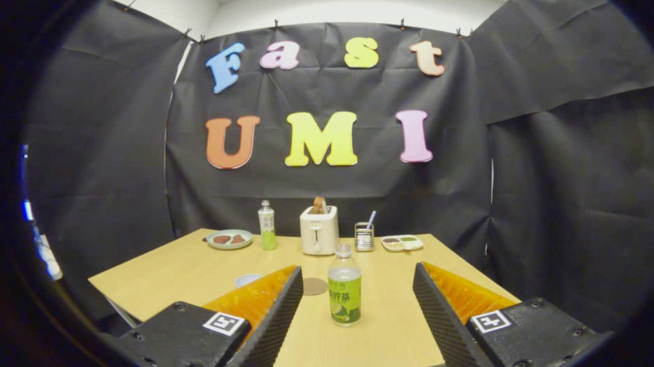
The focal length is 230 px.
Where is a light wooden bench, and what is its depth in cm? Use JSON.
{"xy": [387, 340], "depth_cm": 29.6}
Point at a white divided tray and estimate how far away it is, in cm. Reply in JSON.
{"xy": [401, 242], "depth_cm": 83.3}
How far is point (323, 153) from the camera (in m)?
1.054
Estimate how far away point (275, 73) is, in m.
1.053
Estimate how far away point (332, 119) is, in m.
1.067
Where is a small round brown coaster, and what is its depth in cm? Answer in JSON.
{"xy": [315, 286], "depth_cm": 51.7}
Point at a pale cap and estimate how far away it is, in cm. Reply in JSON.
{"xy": [344, 250], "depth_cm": 36.5}
